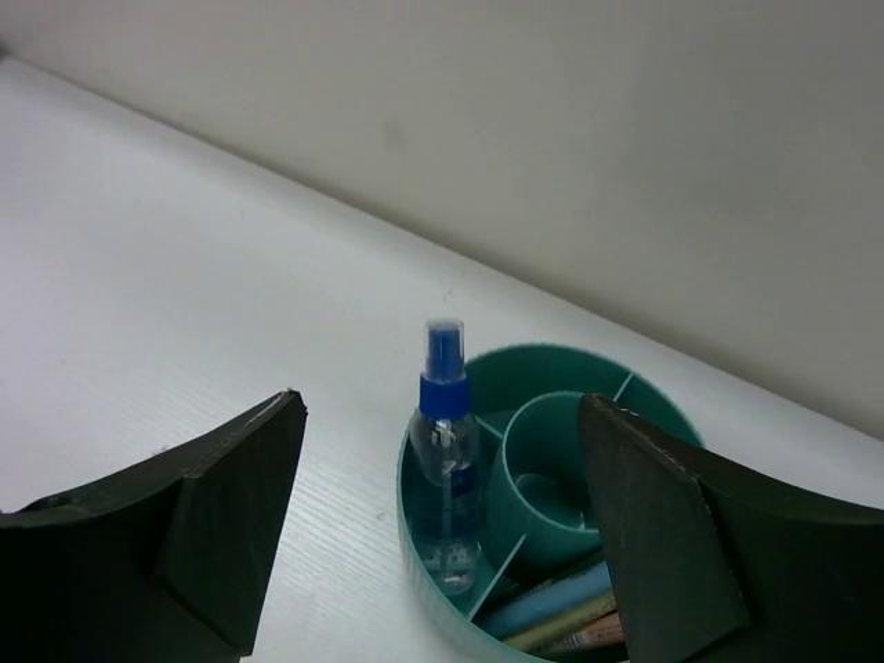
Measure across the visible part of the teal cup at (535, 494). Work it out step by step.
Actual size ≈ 7.6 cm
Edge pixels: (524, 405), (545, 572)
Size in pixels = √((545 − 524)² + (572 − 405)²) = 168 px
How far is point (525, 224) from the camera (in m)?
0.41
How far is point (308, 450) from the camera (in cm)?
34.3
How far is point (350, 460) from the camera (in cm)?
34.1
